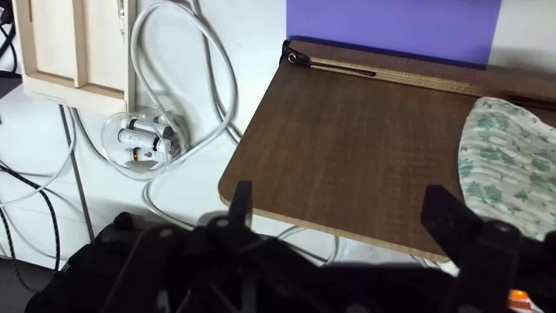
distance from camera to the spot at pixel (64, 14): 0.48 m.
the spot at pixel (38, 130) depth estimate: 0.59 m.
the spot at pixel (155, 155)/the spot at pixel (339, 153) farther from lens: The spot at pixel (155, 155).
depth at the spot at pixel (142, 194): 0.59 m.
